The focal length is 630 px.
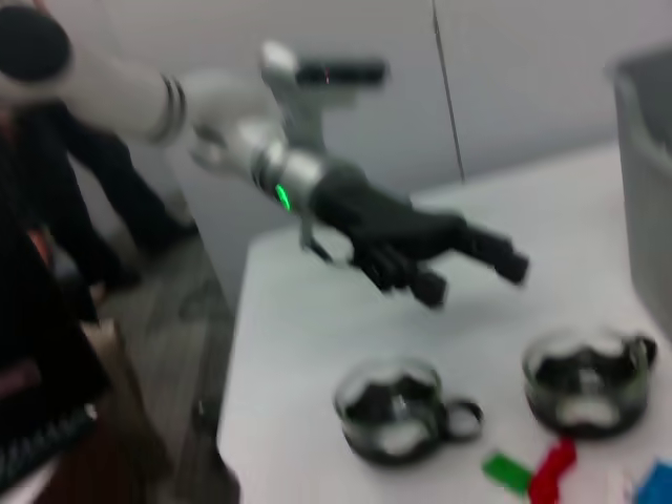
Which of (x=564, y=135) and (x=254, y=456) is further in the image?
(x=564, y=135)

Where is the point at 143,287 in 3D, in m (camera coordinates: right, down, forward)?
(-0.641, 0.107, 2.057)

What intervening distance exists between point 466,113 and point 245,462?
57.4 centimetres

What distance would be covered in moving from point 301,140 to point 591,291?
281 mm

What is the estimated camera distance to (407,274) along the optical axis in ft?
1.456

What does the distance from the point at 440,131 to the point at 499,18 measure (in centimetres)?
16.1

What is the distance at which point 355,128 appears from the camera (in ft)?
2.914

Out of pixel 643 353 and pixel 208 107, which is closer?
pixel 643 353

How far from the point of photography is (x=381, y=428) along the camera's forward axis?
0.417 metres

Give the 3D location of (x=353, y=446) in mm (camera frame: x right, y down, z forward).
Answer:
(7, 133, 440)

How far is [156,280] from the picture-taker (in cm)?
207.0

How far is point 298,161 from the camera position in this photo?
50.8cm

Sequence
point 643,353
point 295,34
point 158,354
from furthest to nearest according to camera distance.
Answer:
1. point 158,354
2. point 295,34
3. point 643,353

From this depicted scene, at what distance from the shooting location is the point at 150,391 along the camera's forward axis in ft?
5.070

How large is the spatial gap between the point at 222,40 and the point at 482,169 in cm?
39.7

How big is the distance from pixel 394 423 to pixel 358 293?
0.241 meters

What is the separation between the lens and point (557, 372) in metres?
0.440

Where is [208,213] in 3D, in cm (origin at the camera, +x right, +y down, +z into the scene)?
(-20.4, -6.2, 97.0)

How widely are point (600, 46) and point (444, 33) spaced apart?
19.6 cm

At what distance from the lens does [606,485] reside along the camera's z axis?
38.1 cm

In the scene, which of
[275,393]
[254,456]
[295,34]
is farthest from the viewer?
[295,34]

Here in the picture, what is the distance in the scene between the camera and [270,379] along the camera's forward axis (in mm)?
564
